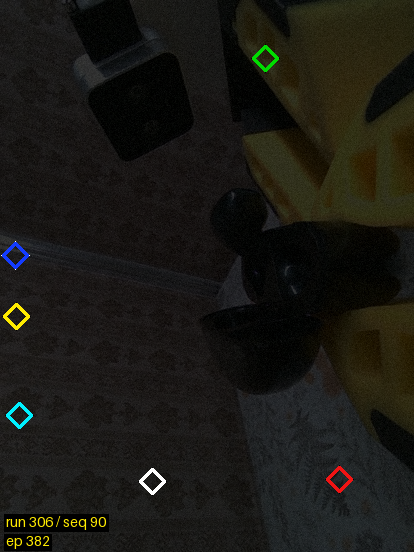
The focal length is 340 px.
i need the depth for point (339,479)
From the lens, point (339,479) is about 439mm away.
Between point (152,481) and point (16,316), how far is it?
The straight-line distance between point (16,316) and point (152,481) is 453mm.
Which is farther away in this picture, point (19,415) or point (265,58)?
Measured from the camera, the farther of point (19,415) and point (265,58) is point (19,415).
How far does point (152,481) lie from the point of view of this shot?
From the lens, point (152,481) is about 587mm away.
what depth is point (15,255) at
From the viewpoint of this photo, point (15,255) is 882mm away.
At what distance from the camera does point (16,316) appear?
The depth at point (16,316) is 742mm.
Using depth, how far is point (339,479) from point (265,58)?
The actual distance between point (339,479) and point (265,58) is close to 505mm.
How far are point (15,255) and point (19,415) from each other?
The vector from point (15,255) to point (19,415) has a length of 452mm.
